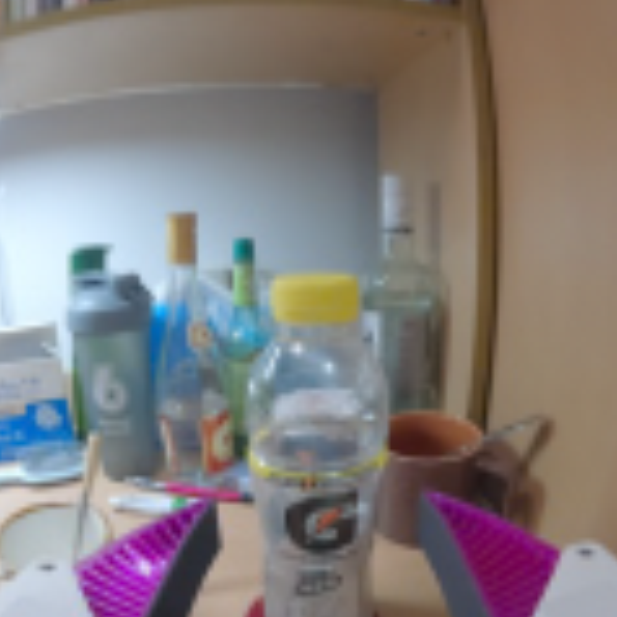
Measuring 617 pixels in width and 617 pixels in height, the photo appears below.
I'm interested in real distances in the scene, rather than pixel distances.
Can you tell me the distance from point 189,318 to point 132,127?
42.2 centimetres

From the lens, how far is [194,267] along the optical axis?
0.437m

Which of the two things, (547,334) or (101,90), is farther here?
(101,90)

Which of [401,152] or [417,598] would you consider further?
[401,152]

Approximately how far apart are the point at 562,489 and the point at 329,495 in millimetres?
229

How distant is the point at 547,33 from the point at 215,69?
0.388 metres

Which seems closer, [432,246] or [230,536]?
[230,536]

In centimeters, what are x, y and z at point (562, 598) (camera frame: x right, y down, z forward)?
(5.2, 5.9, 6.7)

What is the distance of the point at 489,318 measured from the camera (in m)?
0.402

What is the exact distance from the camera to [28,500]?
15.44 inches

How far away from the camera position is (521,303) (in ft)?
1.177

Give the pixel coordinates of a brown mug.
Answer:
[438,458]

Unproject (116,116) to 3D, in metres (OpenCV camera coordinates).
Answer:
(-0.321, -0.322, 0.660)

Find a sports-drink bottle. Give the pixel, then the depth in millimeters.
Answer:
[318,464], 187 millimeters

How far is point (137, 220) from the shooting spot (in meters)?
0.699

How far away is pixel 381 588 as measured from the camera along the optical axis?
30.7 cm

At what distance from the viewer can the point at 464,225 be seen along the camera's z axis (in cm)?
41.0

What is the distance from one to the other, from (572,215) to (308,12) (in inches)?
11.15

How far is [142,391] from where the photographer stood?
0.448m
